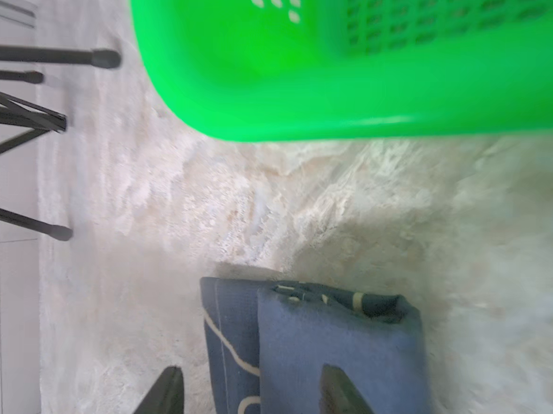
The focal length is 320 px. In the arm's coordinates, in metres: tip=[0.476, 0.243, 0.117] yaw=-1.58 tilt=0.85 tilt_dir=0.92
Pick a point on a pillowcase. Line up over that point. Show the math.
Pillowcase: at (341, 341)
Going straight down, the gripper lands at: (365, 307)
Gap right in the image ≈ -0.006 m
Gap up in the image ≈ -0.013 m
Image right, in the arm's axes = (cos(yaw), sin(yaw)) = (cos(-1.58), sin(-1.58)) = (-0.009, -1.000)
Image up, in the arm's axes = (-sin(yaw), cos(yaw)) = (1.000, -0.009)
Move = gap right × image right + gap up × image up = -0.006 × (-0.009, -1.000) + (-0.013) × (1.000, -0.009) = (-0.013, 0.006) m
Target = tip + move = (0.476, 0.243) + (-0.013, 0.006) = (0.463, 0.249) m
Distance to move = √((-0.013)² + 0.006²) = 0.014 m
Lined up already (within 0.02 m)? 0.014 < 0.02, so yes
